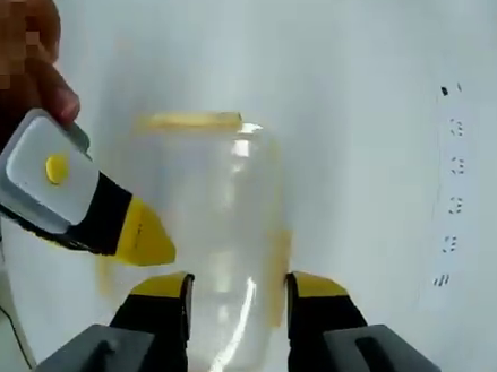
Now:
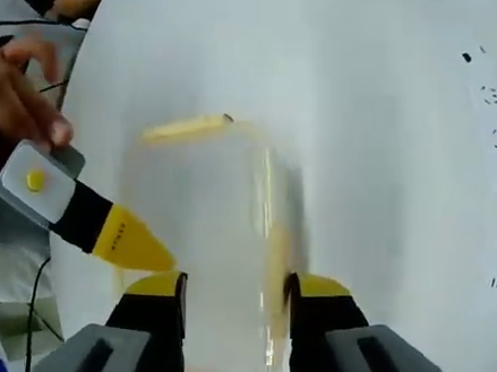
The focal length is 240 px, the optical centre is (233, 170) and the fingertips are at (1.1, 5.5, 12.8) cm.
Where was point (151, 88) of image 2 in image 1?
[133, 63]
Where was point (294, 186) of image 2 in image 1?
[286, 185]
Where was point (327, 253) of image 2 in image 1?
[307, 249]
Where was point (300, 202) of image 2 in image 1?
[287, 201]
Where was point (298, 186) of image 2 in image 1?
[287, 185]
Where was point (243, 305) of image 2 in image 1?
[236, 297]
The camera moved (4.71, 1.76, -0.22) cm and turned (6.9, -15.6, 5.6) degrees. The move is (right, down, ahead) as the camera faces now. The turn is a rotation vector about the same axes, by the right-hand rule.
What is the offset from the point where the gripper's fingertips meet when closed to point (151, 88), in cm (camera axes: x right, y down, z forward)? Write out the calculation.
In image 1: (133, 63)
Lens distortion: too large to triangulate
Depth by eye ≈ 25.9 cm
Right of the camera ≈ -9.7 cm
Down from the camera ≈ -9.6 cm
From the fingertips = (right, down, depth) - fingertips = (-9.7, -9.6, 25.9) - (1.1, 5.5, 12.8) = (-10.8, -15.1, 13.1) cm
Between the fingers? no
